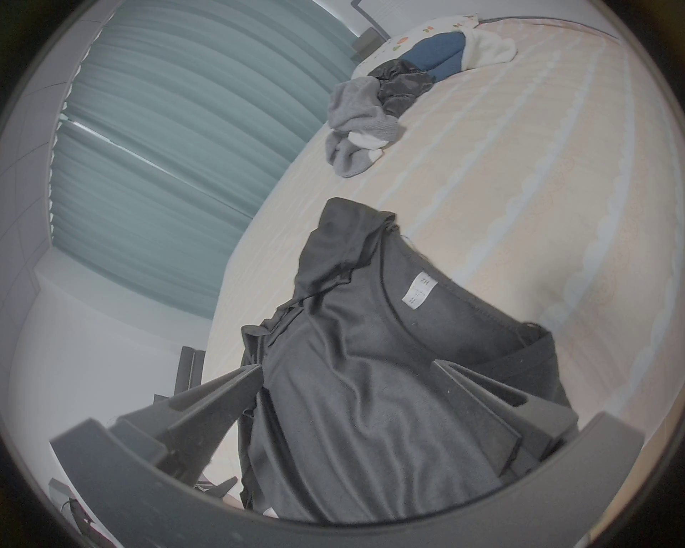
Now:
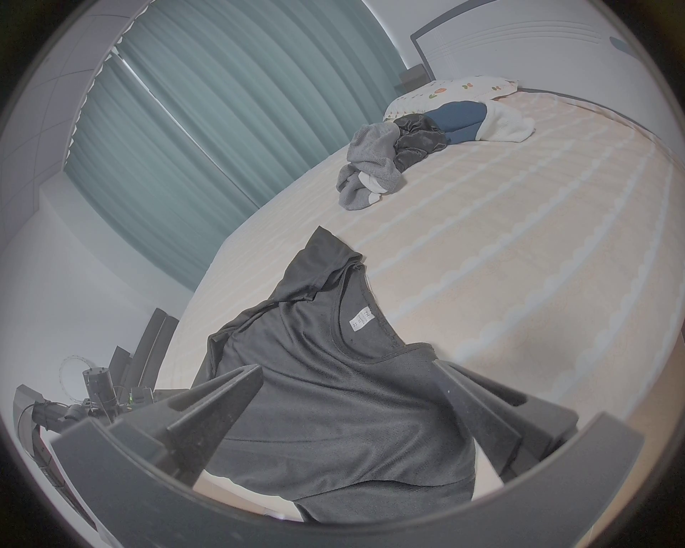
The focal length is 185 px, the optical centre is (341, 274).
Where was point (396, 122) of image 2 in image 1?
[371, 74]
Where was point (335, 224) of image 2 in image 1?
[341, 194]
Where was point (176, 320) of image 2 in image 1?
[203, 352]
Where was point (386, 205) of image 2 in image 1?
[392, 156]
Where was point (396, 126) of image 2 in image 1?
[373, 78]
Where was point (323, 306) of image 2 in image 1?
[360, 291]
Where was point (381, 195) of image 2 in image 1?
[382, 149]
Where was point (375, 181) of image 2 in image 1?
[370, 135]
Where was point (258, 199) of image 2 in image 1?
[250, 211]
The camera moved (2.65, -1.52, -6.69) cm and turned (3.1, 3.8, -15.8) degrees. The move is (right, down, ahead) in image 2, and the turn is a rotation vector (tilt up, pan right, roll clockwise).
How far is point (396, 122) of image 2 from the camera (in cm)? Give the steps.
Match in image 1: (371, 74)
Lens distortion: too large to triangulate
Depth by eye: about 40.0 cm
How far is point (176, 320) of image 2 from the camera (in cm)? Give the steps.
Match in image 1: (203, 352)
Lens distortion: too large to triangulate
Depth by eye: about 175.8 cm
